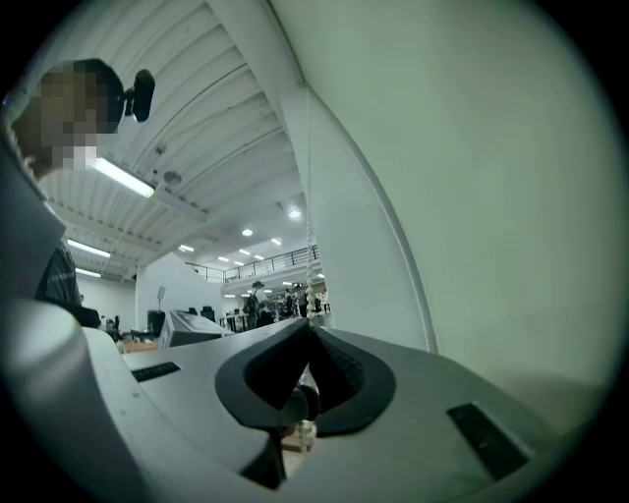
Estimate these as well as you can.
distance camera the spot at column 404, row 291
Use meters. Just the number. 0.29
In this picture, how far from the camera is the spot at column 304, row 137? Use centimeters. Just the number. 50
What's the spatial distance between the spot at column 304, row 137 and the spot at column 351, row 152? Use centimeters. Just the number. 22
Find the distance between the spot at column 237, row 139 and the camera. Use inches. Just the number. 45
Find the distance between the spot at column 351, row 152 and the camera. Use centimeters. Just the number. 41
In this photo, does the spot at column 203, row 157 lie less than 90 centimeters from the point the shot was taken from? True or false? False
